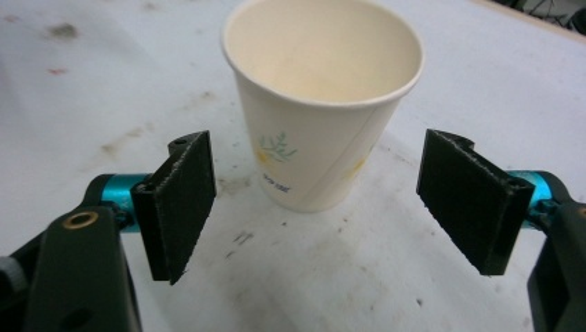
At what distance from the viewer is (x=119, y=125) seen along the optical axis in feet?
0.60

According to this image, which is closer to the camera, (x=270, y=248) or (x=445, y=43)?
(x=270, y=248)

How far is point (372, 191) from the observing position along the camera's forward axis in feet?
0.53

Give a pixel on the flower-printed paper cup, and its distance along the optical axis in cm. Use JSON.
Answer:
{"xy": [322, 104], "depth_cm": 8.6}

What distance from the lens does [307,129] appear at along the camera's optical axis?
97 millimetres

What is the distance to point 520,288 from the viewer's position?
13.4cm

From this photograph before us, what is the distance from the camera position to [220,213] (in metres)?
0.15

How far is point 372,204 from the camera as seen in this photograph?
15.8 centimetres

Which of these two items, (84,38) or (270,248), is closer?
(270,248)

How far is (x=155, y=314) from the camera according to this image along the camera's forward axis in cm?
12.1

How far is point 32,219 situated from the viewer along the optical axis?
143 mm

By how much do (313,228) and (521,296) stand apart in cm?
9.7

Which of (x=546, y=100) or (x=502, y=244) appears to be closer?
(x=502, y=244)

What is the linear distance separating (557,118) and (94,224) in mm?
272

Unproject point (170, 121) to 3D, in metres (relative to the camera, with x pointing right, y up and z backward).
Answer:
(-0.076, 0.028, -0.188)

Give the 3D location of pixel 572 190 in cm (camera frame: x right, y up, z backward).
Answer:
(15.9, -1.4, -17.0)

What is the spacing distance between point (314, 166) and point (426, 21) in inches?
9.75

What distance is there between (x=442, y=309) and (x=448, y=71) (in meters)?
0.18
